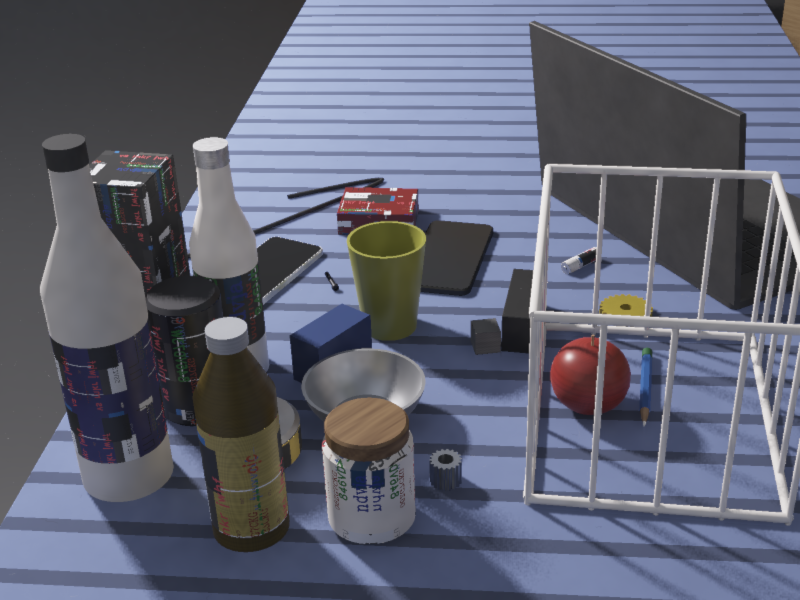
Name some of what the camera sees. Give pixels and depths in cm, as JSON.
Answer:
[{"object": "battery", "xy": [579, 261], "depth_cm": 123.2}, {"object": "cup", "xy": [388, 276], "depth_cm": 108.1}]

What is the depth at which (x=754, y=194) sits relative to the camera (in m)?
1.360

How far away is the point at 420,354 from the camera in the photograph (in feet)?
3.628

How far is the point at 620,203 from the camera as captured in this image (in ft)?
4.155

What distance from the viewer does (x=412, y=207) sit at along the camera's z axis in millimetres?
1321

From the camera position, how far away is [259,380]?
820 mm

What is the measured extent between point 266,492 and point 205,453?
0.055m

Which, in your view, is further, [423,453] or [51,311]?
[423,453]

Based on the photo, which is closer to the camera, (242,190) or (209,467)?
(209,467)

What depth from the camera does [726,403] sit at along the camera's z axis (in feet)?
3.352

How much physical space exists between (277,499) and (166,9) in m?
3.746

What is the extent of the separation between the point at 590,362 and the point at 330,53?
106.8cm

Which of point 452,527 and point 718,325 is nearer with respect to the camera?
point 718,325

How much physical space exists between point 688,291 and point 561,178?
0.796 feet

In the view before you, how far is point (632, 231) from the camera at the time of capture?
49.84 inches

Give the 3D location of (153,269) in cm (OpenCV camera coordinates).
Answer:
(-22.4, -2.8, 103.6)

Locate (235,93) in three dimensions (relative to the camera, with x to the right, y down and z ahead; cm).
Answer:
(-50.6, -63.5, 350.0)

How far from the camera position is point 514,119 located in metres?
1.621
